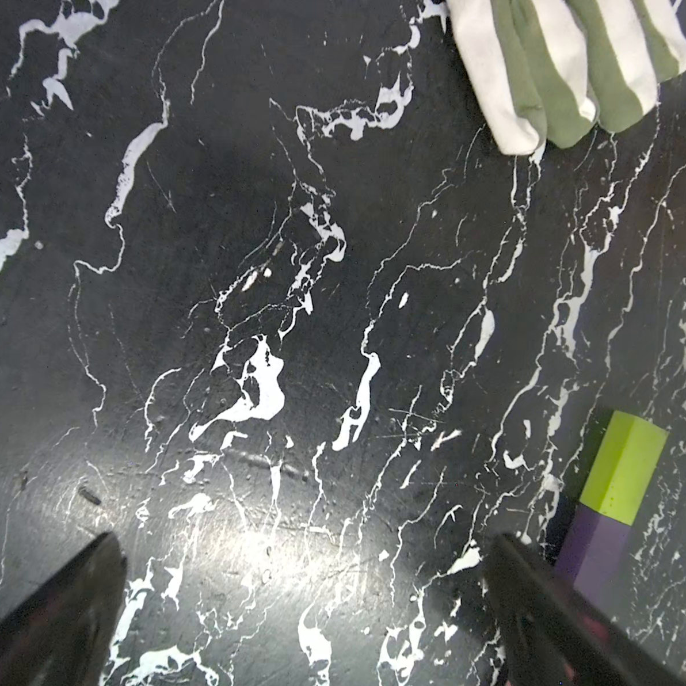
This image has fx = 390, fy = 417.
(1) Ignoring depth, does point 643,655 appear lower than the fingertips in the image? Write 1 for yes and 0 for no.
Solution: 1
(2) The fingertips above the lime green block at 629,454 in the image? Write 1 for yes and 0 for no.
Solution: 0
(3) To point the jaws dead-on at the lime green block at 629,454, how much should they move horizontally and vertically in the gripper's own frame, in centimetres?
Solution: 19.3 cm to the right and 7.8 cm down
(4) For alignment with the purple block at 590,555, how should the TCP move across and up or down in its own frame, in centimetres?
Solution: 17.0 cm to the right and 13.0 cm down
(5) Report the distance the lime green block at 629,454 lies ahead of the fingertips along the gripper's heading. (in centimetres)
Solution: 11.8 cm
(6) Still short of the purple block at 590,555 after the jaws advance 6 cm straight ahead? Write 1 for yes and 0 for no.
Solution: 1
